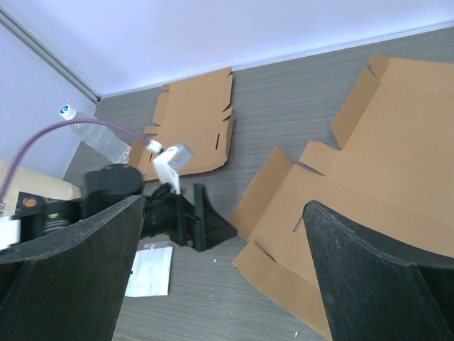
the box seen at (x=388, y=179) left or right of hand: Right.
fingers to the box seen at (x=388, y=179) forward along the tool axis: 21 cm.
